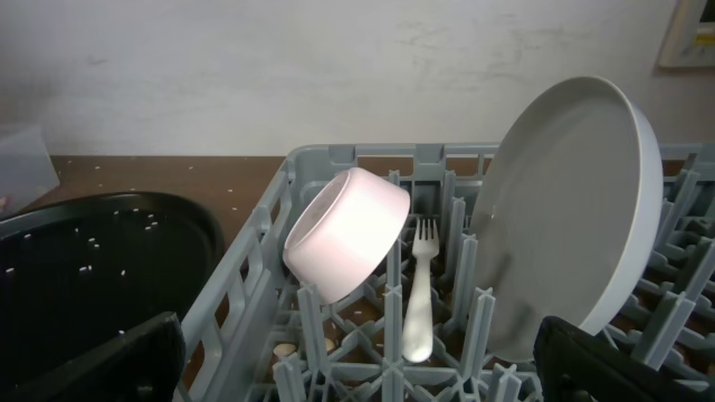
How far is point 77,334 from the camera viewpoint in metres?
0.312

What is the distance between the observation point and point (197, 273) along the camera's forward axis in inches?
14.75

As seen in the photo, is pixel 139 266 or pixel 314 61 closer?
pixel 139 266

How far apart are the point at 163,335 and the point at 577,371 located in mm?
94

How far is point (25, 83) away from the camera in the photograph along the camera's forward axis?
64.6 cm

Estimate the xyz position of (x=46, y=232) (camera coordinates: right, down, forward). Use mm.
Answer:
(-393, 41, 457)

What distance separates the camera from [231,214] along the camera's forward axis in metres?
0.479

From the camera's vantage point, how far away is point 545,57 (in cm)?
52.5

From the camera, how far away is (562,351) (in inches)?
3.27

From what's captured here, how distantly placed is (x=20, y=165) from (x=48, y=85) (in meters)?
0.213

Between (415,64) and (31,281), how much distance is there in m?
0.550

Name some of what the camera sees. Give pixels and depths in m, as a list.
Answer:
- bowl (348, 233): 0.253 m
- white fork (419, 300): 0.289 m

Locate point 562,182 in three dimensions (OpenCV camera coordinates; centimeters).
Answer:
(14.1, -1.2, 24.5)

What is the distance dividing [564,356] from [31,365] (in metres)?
0.380

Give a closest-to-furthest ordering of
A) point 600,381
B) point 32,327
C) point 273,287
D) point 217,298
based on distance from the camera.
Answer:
point 600,381 < point 217,298 < point 273,287 < point 32,327

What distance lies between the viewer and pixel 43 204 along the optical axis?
1.754 feet

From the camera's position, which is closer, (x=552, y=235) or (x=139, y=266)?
(x=552, y=235)

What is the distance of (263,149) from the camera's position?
65.5 cm
